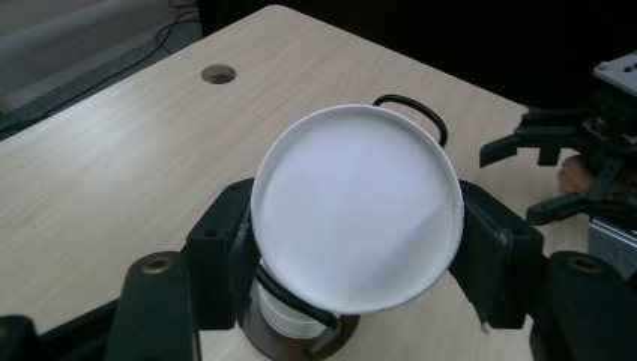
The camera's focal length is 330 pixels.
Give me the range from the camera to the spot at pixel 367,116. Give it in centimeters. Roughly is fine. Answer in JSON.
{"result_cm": 9}
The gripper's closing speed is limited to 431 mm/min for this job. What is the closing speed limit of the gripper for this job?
431 mm/min
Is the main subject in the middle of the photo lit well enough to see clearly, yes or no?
Yes
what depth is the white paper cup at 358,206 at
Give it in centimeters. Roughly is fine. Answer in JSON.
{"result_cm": 8}
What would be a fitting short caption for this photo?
Robot gripper holding a paper cup
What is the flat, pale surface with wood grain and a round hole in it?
A table top
